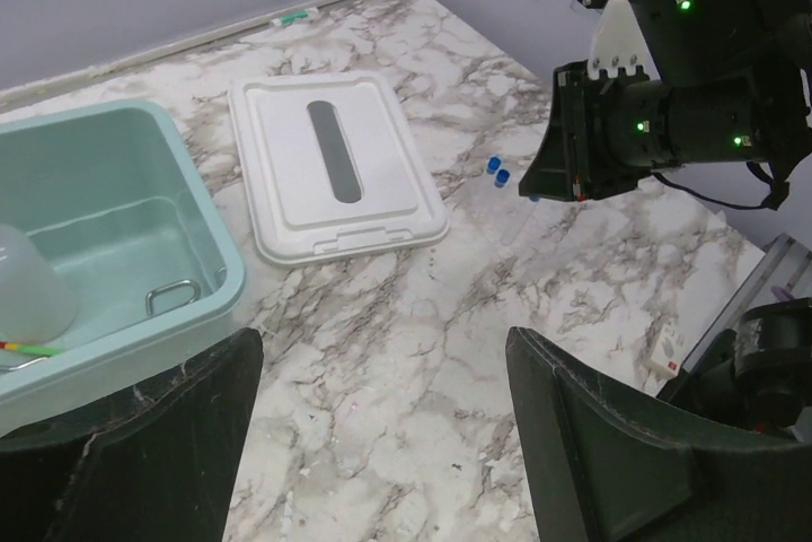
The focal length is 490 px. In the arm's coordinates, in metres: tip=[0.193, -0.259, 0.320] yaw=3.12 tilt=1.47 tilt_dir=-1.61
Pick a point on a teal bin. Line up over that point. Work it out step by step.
Teal bin: pixel (81, 175)
Going straight down, the gripper lands at: (332, 507)
Gap right in the picture ≈ -0.239 m
Gap up in the picture ≈ 0.236 m
Picture right, in the arm's axes = (cos(yaw), sin(yaw)) = (cos(3.12), sin(3.12)) = (-1.000, 0.022)
Picture up, in the arm's axes = (-sin(yaw), cos(yaw)) = (-0.022, -1.000)
Move = gap right × picture right + gap up × picture up = -0.239 × (-1.000, 0.022) + 0.236 × (-0.022, -1.000) = (0.234, -0.241) m
Goal = tip + move = (0.193, -0.259) + (0.234, -0.241) = (0.427, -0.500) m
Length of the move = √(0.234² + (-0.241)²) = 0.336 m
Already lined up (within 0.02 m)? 0.336 ≥ 0.02, so no
